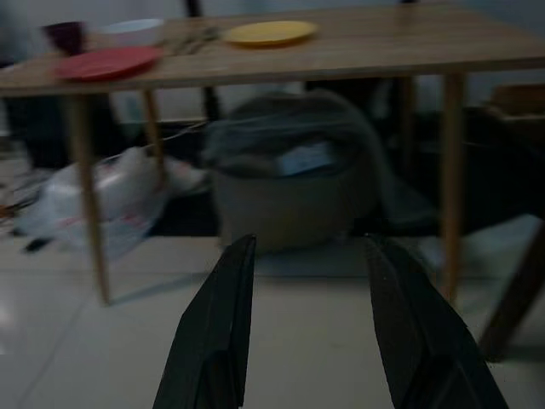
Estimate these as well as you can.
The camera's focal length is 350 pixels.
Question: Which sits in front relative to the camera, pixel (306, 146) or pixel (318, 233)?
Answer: pixel (306, 146)

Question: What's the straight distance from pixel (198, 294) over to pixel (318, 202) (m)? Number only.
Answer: 0.828

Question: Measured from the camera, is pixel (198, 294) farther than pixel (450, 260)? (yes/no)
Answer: No.

